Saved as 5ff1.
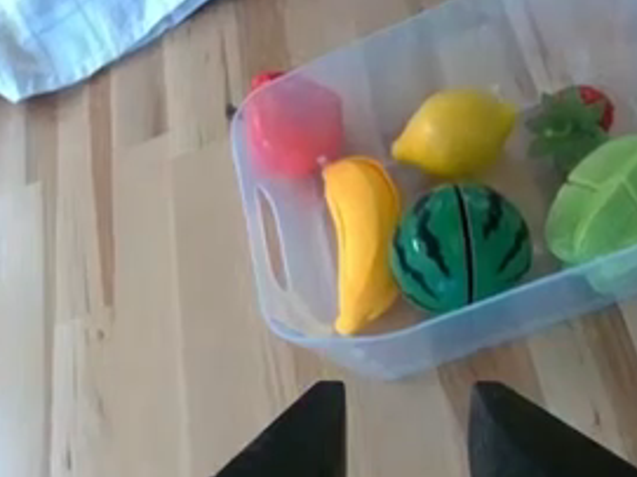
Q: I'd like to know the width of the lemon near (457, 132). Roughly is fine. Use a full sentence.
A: For the lemon near (457, 132), the width is 0.05 metres.
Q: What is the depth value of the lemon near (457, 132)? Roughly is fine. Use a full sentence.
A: Measured from the camera, the lemon near (457, 132) is 0.36 metres away.
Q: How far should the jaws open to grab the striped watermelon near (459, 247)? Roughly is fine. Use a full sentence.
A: The physical width of the striped watermelon near (459, 247) comes out to 0.06 metres.
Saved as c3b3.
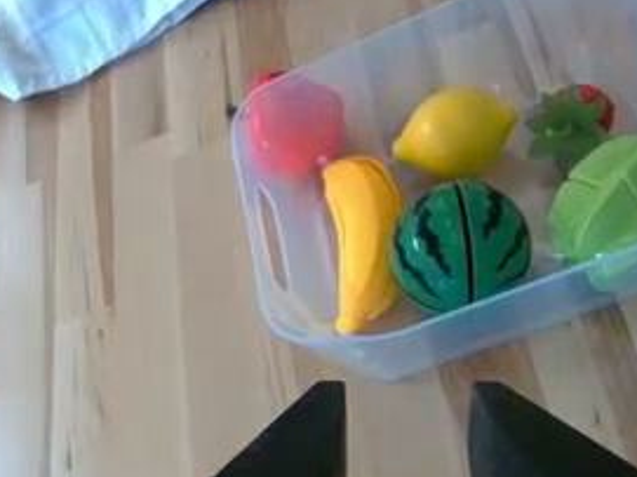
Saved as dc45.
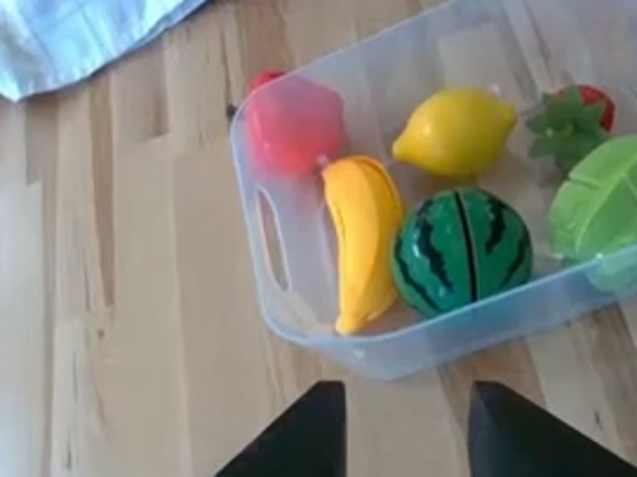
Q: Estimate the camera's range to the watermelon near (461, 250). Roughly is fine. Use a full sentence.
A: From the viewpoint of this photo, the watermelon near (461, 250) is 0.33 metres away.
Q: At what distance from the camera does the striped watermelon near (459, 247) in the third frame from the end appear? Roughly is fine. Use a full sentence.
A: The striped watermelon near (459, 247) in the third frame from the end lies at roughly 0.33 metres from the camera.
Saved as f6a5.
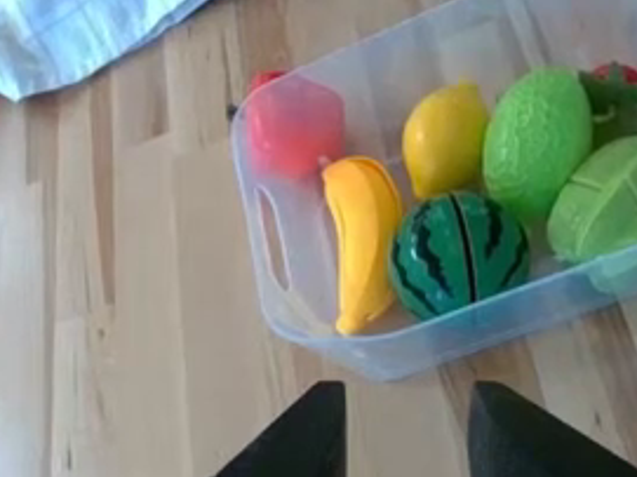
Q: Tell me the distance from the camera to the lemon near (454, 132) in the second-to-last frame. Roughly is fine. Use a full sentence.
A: The depth of the lemon near (454, 132) in the second-to-last frame is 0.36 metres.
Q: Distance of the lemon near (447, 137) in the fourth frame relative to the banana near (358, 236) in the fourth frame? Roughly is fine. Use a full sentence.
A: Taking depth into account, the banana near (358, 236) in the fourth frame and the lemon near (447, 137) in the fourth frame are 0.06 metres apart.
